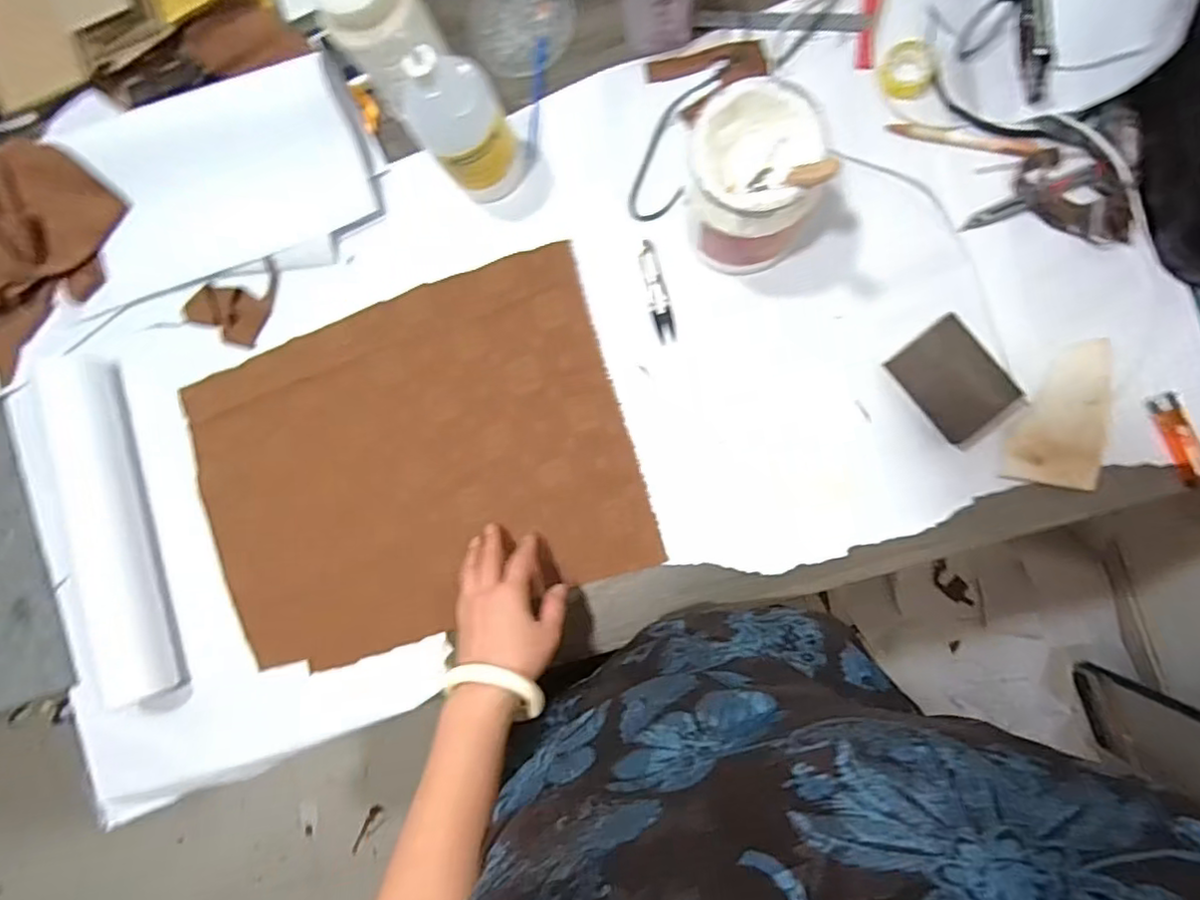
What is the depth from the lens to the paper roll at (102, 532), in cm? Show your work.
Opposite edges: (66, 357), (146, 701)
Physical size across the line of sight ≈ 37.9 cm
Size in pixels = √((146 - 66)² + (701 - 357)²) = 353 px
Focal length ≈ 620 px
Distance from the camera = focal length · physical size / size in pixels = 620 · 37.9 / 353 = 66.6 cm
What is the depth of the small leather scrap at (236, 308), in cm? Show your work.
Opposite edges: (269, 256), (224, 342)
Physical size across the line of sight ≈ 10.7 cm
Size in pixels = √((269 - 224)² + (342 - 256)²) = 97 px
Distance from the camera = focal length · physical size / size in pixels = 620 · 10.7 / 97 = 68.4 cm
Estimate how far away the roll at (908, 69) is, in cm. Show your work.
Opposite edges: (905, 39), (904, 101)
Physical size across the line of sight ≈ 6.0 cm
Size in pixels = √((905 - 904)² + (101 - 39)²) = 62 px
Distance from the camera = focal length · physical size / size in pixels = 620 · 6.0 / 62 = 60.0 cm
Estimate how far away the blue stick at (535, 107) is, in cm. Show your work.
Opposite edges: (543, 36), (530, 167)
Physical size across the line of sight ≈ 13.7 cm
Size in pixels = √((543 - 530)² + (167 - 36)²) = 132 px
Distance from the camera = focal length · physical size / size in pixels = 620 · 13.7 / 132 = 64.3 cm
